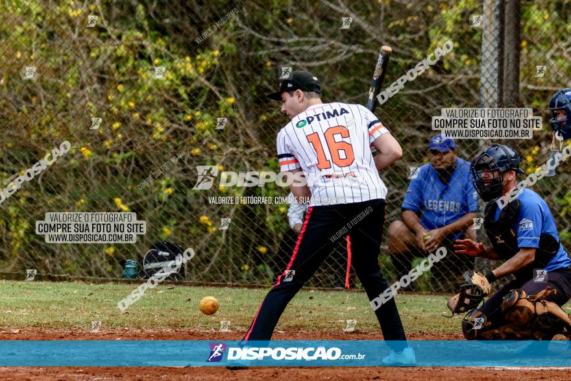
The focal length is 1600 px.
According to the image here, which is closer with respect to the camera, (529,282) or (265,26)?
(529,282)

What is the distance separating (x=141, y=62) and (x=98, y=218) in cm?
230

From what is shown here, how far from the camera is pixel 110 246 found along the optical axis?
18.4 m

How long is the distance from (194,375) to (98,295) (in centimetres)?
684

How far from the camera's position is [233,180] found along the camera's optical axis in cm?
1800

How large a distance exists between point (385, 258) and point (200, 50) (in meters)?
3.33

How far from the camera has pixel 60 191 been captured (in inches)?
723

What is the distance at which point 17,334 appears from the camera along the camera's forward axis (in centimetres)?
1103

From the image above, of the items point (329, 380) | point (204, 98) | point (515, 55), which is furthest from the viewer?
point (204, 98)

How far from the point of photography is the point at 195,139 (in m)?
17.9

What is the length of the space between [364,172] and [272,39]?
10.0 meters

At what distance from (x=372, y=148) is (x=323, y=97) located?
7.62 metres

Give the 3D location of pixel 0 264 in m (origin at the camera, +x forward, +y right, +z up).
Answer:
(18.06, -3.22, -0.84)

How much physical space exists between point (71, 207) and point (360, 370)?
976 cm

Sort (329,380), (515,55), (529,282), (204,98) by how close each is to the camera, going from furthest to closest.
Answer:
1. (204,98)
2. (515,55)
3. (529,282)
4. (329,380)

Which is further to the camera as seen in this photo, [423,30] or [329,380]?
[423,30]

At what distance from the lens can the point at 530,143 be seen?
17.3m

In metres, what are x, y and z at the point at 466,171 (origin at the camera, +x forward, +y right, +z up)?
(15.71, 1.79, 0.19)

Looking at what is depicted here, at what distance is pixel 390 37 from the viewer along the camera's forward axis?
19.1m

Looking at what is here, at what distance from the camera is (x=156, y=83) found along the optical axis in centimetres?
1870

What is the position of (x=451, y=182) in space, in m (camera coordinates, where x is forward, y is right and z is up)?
(15.58, 1.62, 0.08)

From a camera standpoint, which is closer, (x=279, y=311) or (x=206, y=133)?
(x=279, y=311)

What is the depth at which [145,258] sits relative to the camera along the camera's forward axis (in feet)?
57.4
